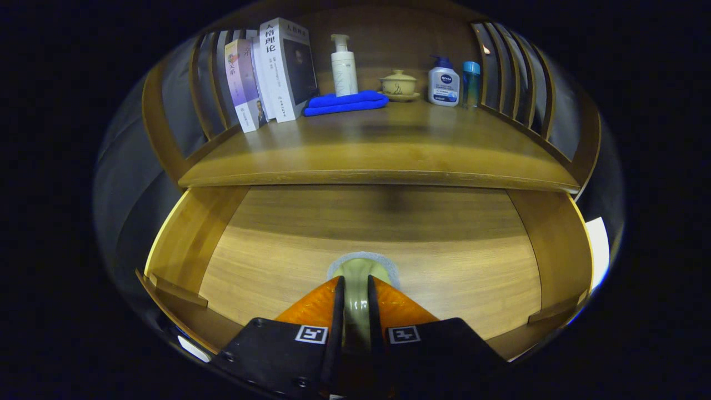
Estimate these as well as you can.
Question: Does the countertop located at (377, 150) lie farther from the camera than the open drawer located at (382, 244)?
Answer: No

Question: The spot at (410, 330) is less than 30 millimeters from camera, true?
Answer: No

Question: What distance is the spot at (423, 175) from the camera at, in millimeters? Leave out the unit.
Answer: 117

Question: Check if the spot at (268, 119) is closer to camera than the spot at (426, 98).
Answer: Yes

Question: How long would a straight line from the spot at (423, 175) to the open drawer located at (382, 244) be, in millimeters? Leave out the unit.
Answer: 120

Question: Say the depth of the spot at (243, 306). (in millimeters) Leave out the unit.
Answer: 154

